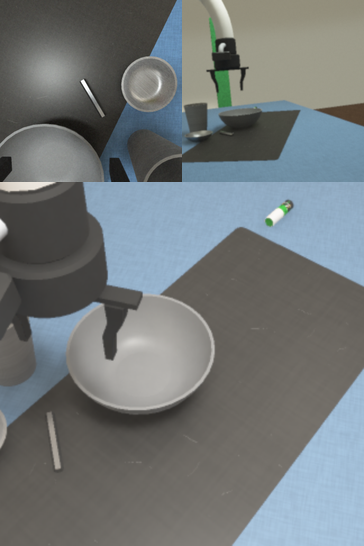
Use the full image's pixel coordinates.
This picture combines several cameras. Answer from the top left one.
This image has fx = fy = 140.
Prompt: Which is the more distant of the cup at pixel column 161, row 151 and pixel column 41, row 21?
Response: pixel column 41, row 21

Prompt: From the camera, how far is pixel column 155, row 139 (centimetres)? Round it.
Response: 17 cm

Prompt: Measure pixel column 39, row 0 to the bowl at pixel column 49, row 156, straight line. (Unit: centimetres) Round it.
Response: 23 cm

Prompt: What's the range from the camera to the bowl at pixel column 49, row 156 (centimetres)? Round it.
Response: 22 cm

Prompt: Find the depth of pixel column 19, row 140. (Unit: centimetres) Round it.
Response: 19 cm

Prompt: Estimate depth: pixel column 39, row 0. (Unit: centimetres) Round it.
Response: 20 cm

Prompt: Looking at this photo, what's the depth of pixel column 3, row 119 (centimetres)? Round it.
Response: 22 cm

